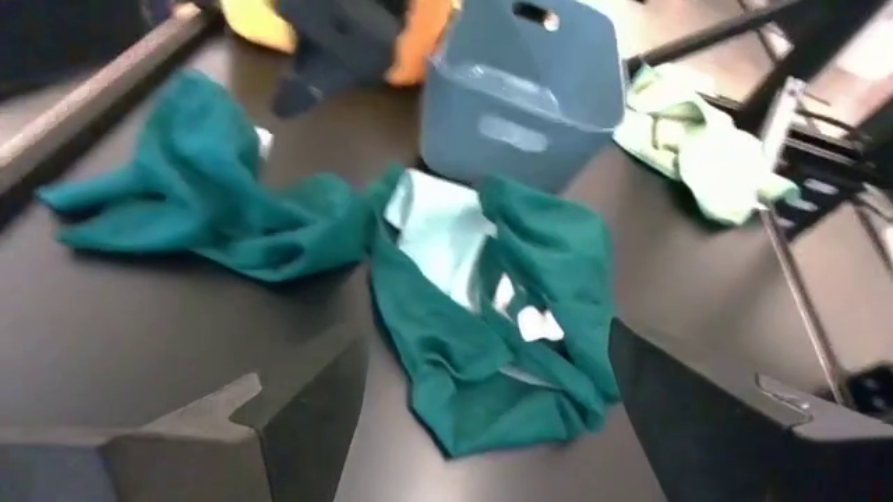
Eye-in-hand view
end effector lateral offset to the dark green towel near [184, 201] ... 19.9 cm left
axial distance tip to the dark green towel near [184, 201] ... 21.5 cm
